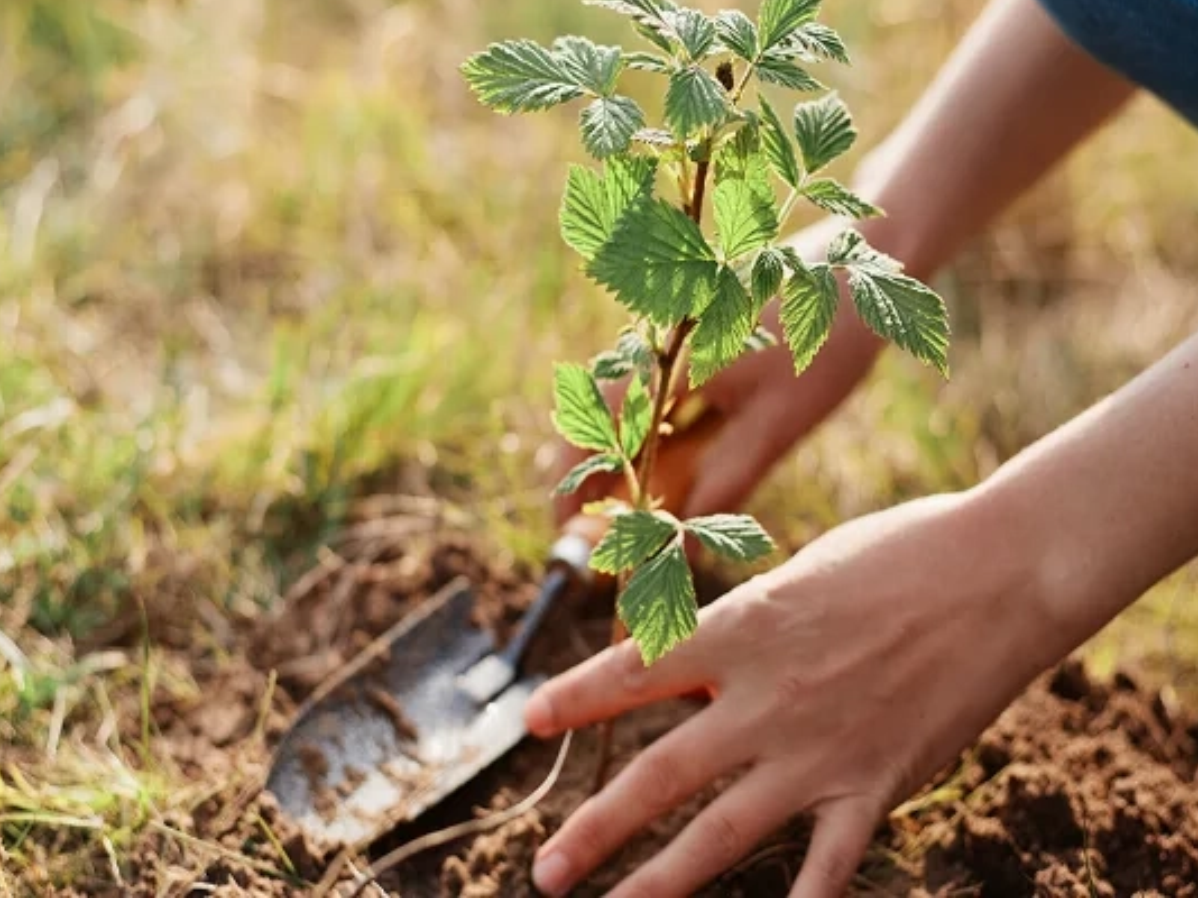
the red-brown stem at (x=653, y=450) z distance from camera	33 inches
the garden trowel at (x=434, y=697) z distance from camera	38 inches
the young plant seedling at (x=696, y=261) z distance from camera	30 inches
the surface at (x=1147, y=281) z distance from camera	49 inches
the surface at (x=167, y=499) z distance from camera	41 inches
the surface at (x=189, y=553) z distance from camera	40 inches
